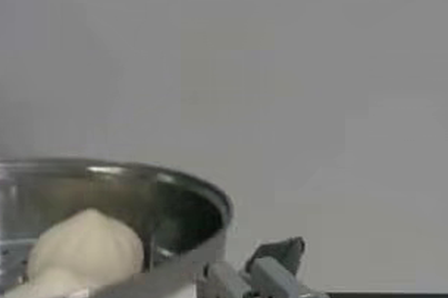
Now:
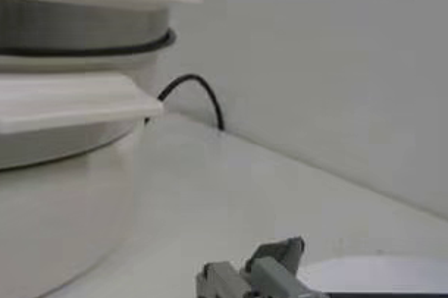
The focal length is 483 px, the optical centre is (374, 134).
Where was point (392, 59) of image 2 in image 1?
[444, 239]
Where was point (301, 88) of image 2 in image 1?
[358, 271]
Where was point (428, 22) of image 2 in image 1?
out of view
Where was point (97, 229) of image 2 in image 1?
out of view
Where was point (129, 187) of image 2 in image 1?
out of view
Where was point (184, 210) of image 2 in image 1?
out of view
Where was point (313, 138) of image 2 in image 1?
out of view
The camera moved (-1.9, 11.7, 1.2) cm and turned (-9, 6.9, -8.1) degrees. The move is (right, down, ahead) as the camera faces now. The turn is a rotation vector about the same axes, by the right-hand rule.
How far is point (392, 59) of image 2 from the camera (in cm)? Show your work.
Same point in image 1: (444, 239)
Lens distortion: small
With the camera's turn undone = (444, 239) rotated by (9, -6.9, 8.1) degrees = (375, 166)
Disparity in y = 166 − 59 = 107 px
Pixels from centre = 166 − 134 = 32 px
Depth = (focal length × move down − pixels from centre × move ahead) / disparity = (483 × 11.7 − 32 × 1.2) / 107 = (5651.1 − 38.4) / 107 = 5612.7 / 107 = 52.5 cm
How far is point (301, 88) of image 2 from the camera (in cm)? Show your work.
Same point in image 1: (358, 271)
Lens distortion: small
With the camera's turn undone = (358, 271) rotated by (9, -6.9, 8.1) degrees = (287, 186)
Disparity in y = 186 − 88 = 98 px
Pixels from centre = 186 − 134 = 52 px
Depth = (focal length × move down − pixels from centre × move ahead) / disparity = (483 × 11.7 − 52 × 1.2) / 98 = (5651.1 − 62.4) / 98 = 5588.7 / 98 = 57.0 cm
